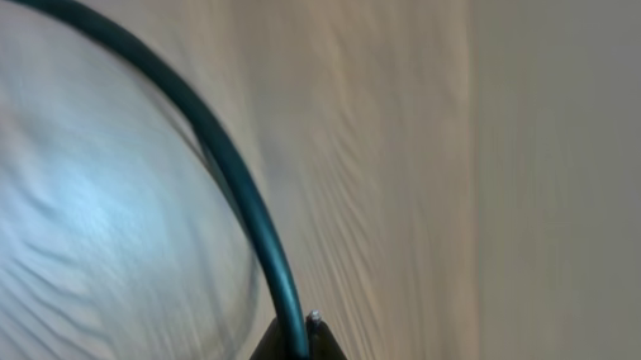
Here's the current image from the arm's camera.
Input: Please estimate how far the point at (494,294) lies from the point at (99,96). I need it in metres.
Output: roughly 0.64 m
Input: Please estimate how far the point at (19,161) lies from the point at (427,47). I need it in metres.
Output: roughly 0.43 m
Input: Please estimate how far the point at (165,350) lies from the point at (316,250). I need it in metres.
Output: roughly 0.17 m
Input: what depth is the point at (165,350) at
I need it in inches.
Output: Roughly 13 in from the viewpoint.
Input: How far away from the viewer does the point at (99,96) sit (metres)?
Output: Roughly 0.27 m from the viewpoint.
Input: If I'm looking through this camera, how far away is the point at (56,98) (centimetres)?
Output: I'd say 25 cm.
